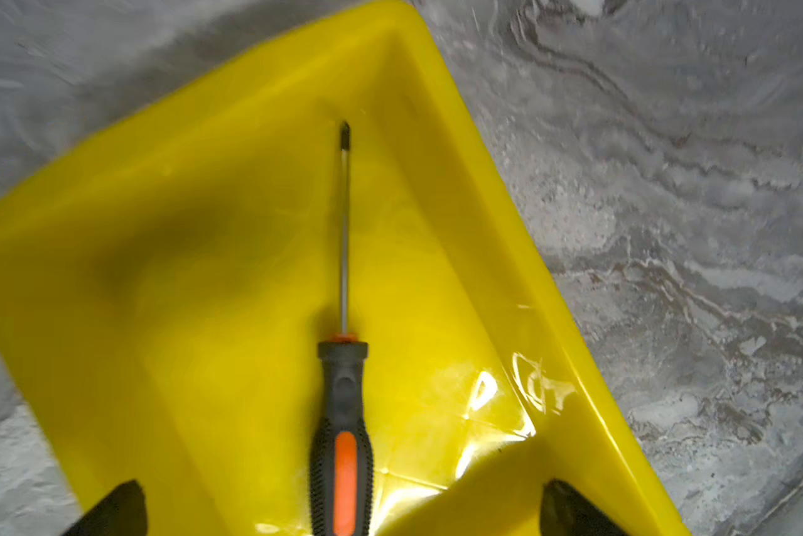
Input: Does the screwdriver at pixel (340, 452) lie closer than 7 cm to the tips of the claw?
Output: no
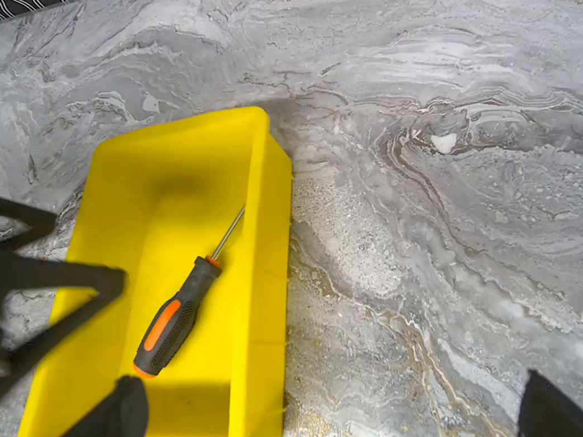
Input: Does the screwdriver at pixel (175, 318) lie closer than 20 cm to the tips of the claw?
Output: no
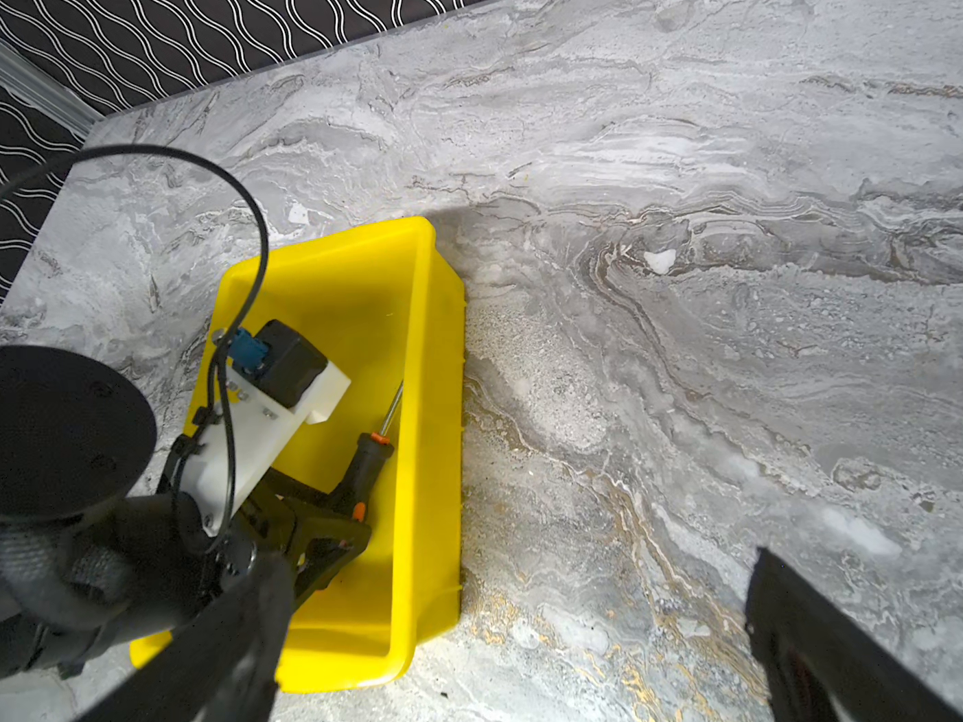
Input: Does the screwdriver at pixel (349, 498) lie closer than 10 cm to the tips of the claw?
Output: no
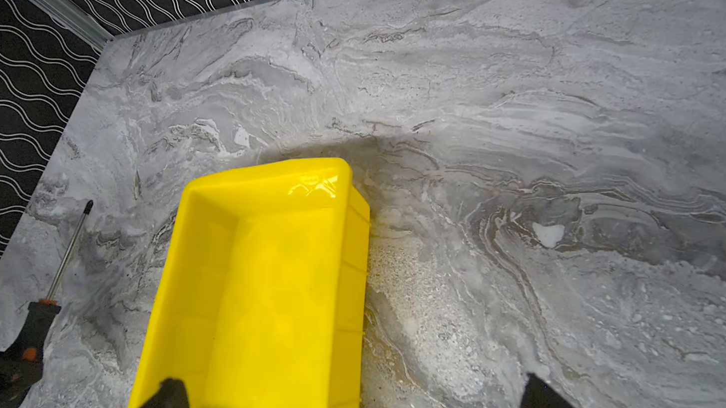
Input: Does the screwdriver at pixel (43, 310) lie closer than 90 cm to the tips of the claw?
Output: yes
